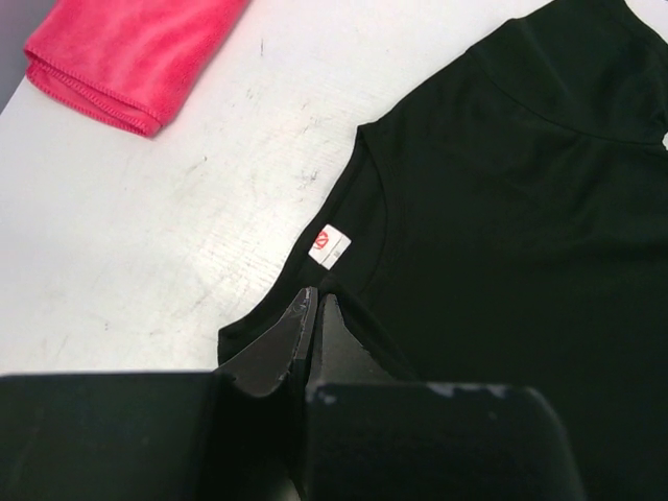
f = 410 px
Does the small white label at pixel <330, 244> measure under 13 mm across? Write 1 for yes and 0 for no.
0

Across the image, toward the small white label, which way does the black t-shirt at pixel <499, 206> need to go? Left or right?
left

